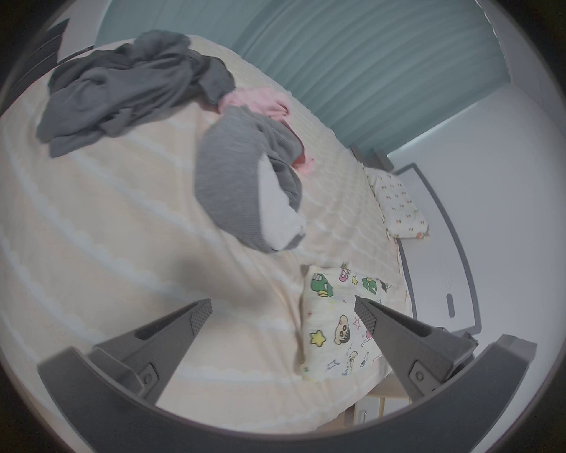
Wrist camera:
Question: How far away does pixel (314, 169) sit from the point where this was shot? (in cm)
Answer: 46.3 cm.

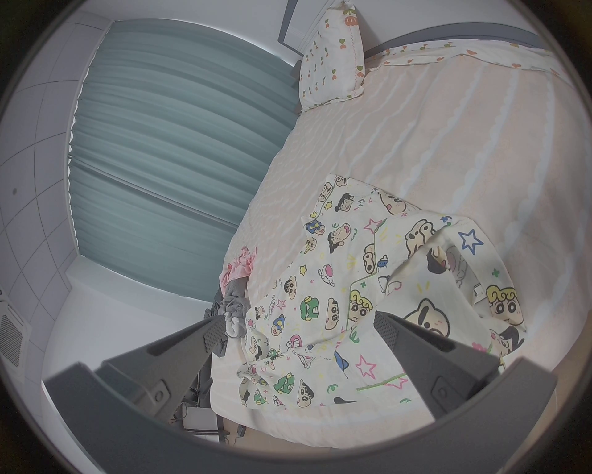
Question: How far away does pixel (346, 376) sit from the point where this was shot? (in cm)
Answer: 15.2 cm.

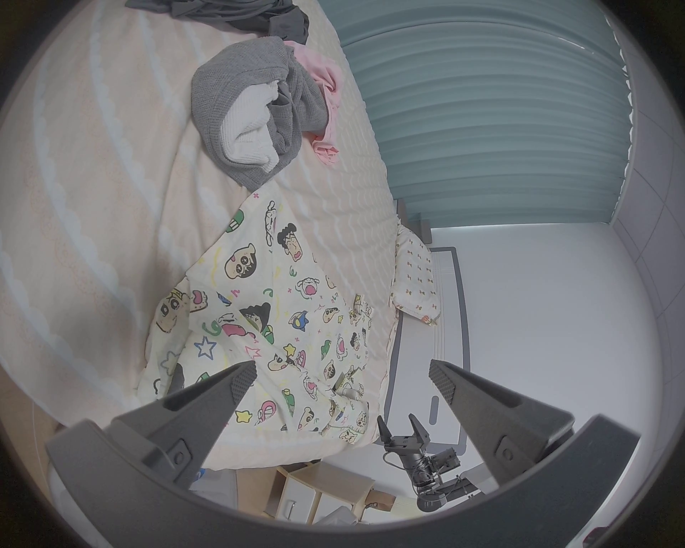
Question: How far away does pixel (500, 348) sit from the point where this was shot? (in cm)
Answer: 82.8 cm.

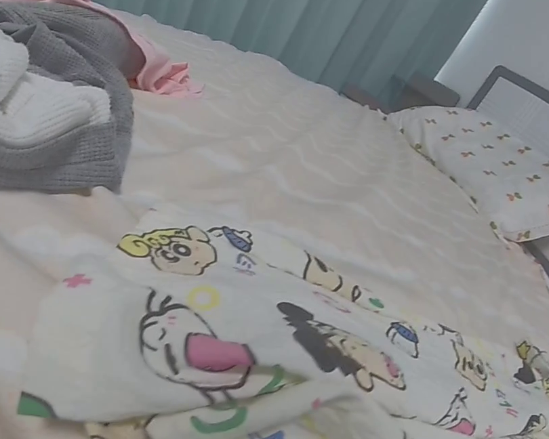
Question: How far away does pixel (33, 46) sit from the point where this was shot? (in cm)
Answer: 21.1 cm.

